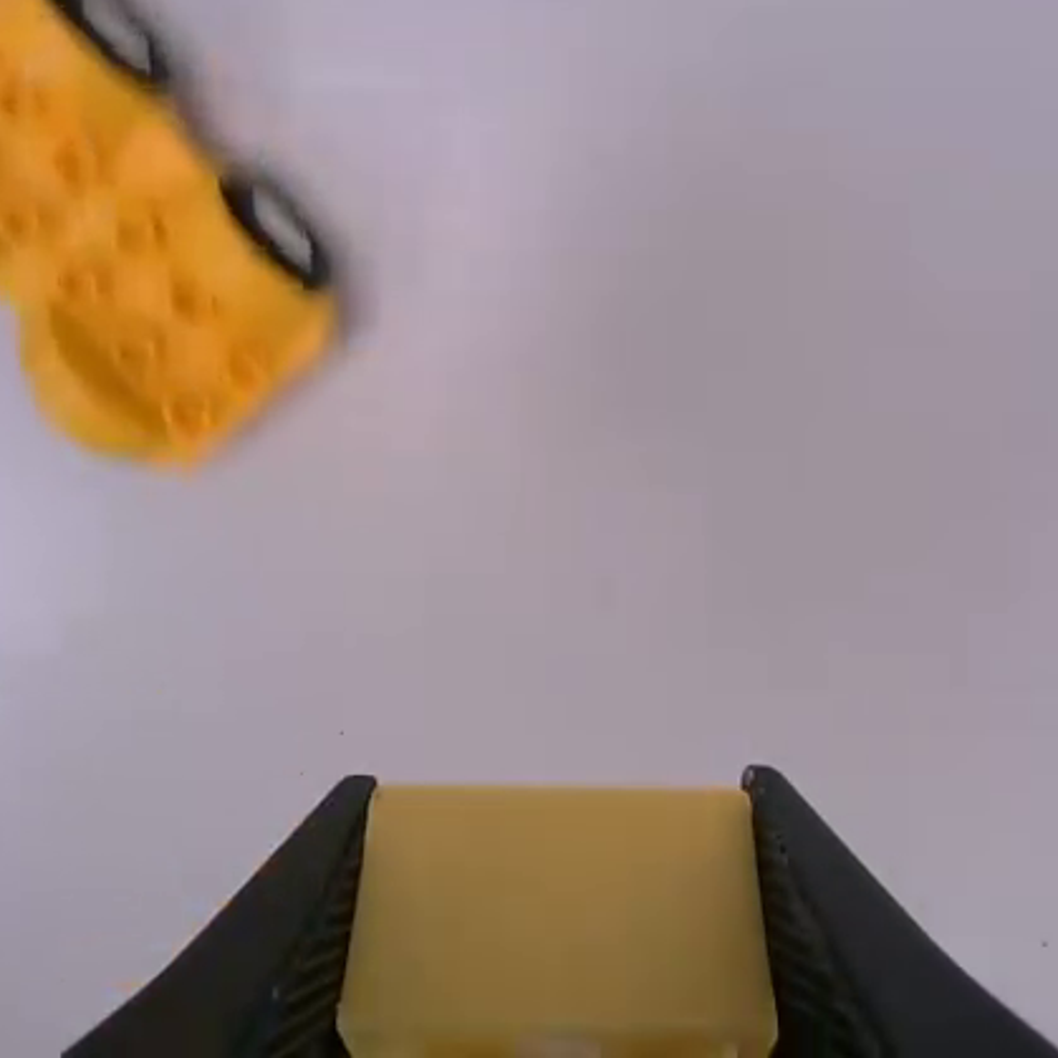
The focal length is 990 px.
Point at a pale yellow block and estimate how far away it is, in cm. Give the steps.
Location: (531, 920)
Edge pixels: (354, 922), (761, 922)
Size in the image = 761 - 354 = 407 px
Actual size ≈ 3.1 cm
Depth = focal length × actual size / size in the image = 990 × 3.1 / 407 = 7.5 cm
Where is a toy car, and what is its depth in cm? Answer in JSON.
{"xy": [26, 162], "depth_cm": 18.8}
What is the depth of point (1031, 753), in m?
0.233
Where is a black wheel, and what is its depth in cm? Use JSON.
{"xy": [99, 11], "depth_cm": 19.2}
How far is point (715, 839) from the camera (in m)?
0.079
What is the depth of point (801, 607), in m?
0.226
